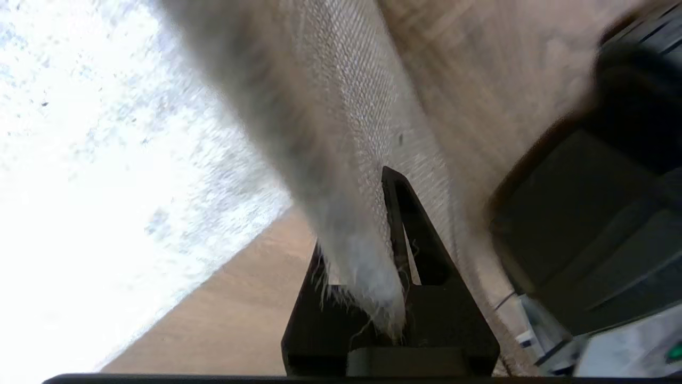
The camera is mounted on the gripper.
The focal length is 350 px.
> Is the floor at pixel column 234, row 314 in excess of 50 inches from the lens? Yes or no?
No.
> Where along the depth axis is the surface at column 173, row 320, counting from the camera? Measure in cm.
Roughly 54.5 centimeters from the viewpoint.
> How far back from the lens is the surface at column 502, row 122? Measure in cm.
Looks like 44.3 centimeters.
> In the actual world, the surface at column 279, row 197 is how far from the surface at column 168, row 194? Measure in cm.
Roughly 11.9 centimeters.
